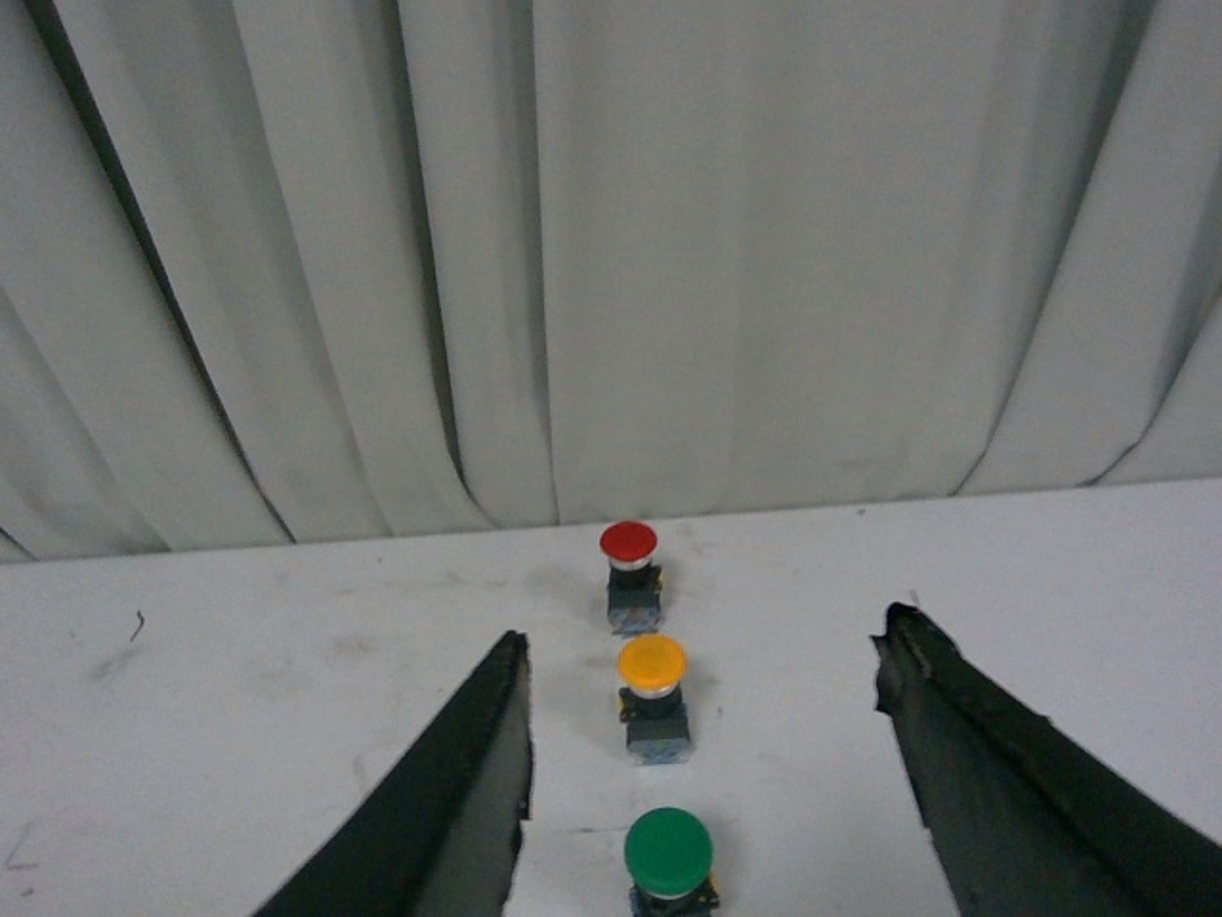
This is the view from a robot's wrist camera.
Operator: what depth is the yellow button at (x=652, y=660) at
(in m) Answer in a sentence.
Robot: Measured from the camera, the yellow button at (x=652, y=660) is 0.409 meters away.
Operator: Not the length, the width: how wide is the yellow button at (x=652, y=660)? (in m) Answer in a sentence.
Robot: The physical width of the yellow button at (x=652, y=660) comes out to 0.036 meters.
